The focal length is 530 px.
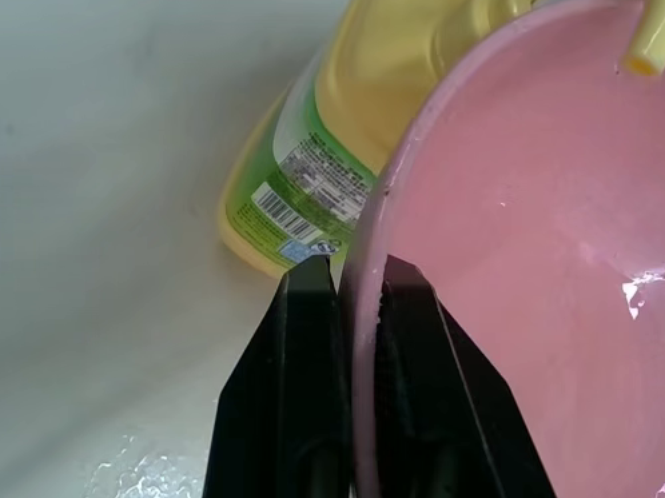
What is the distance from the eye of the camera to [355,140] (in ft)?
0.54

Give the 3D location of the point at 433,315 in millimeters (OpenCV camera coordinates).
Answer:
(13, 9, 71)

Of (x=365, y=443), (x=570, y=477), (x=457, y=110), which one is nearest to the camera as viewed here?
(x=365, y=443)

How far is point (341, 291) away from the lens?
0.263 feet

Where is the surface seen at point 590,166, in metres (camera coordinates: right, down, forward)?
(0.064, -0.021, 0.131)

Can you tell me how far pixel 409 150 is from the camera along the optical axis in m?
0.07

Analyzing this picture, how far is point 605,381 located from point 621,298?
0.02 metres

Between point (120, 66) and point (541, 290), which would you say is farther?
point (120, 66)

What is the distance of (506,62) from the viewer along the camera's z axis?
8.9cm

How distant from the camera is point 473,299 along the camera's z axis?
0.13 metres

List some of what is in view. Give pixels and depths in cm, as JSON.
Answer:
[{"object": "bowl", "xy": [558, 253], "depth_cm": 13.8}, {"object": "pump spout", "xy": [649, 32], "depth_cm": 8.7}]

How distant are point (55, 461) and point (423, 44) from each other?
223 millimetres

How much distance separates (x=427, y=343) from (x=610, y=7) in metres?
0.07

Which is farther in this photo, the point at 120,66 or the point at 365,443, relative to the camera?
the point at 120,66

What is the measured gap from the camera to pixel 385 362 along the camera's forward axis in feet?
0.22

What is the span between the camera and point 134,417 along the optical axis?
0.24m

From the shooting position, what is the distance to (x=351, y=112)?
159 mm

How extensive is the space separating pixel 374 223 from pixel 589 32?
2.30 inches
